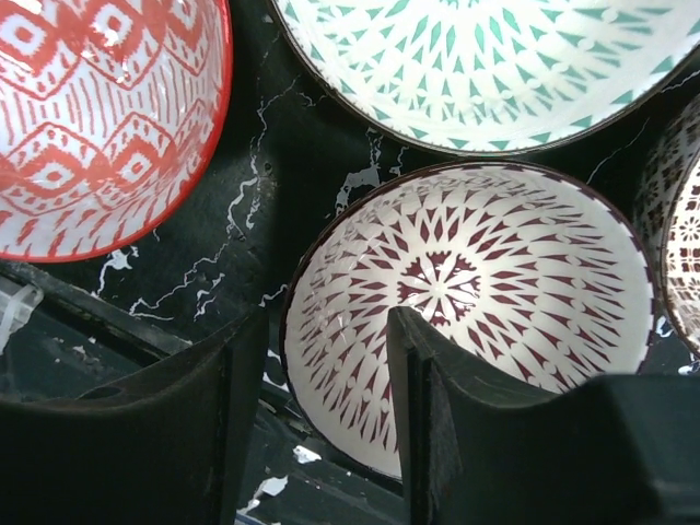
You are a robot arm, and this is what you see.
1. If I'm looking through this camera, how far away is the spot at pixel (x=473, y=223) (millimetres)?
Around 158 mm.
2. Looking at this photo, what's the depth of the spot at pixel (x=155, y=54) (millimetres)?
Around 145 mm.
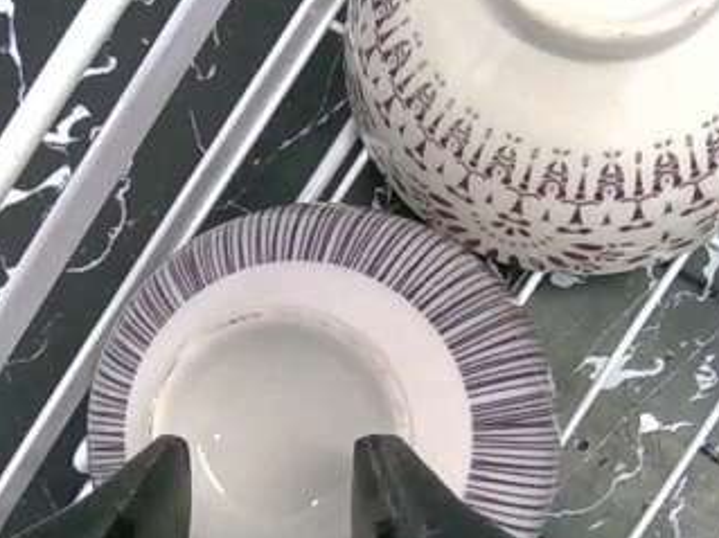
3. If I'm looking through this camera, how far away is the spot at pixel (x=503, y=5) (millimetres)?
Around 170 mm.
4. Looking at this photo, what's the depth of the spot at pixel (x=596, y=462) (millimetres)?
Around 251 mm.
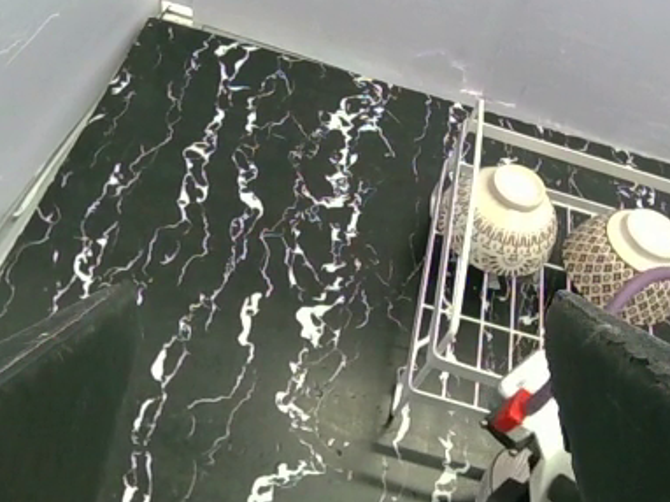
5. If I'm looking through this camera, how far away is the spot at pixel (x=313, y=311) (millimetres)?
Around 598 mm.
6. Looking at this photo, what's the depth of the spot at pixel (x=444, y=213) (millimetres)?
Around 621 mm.
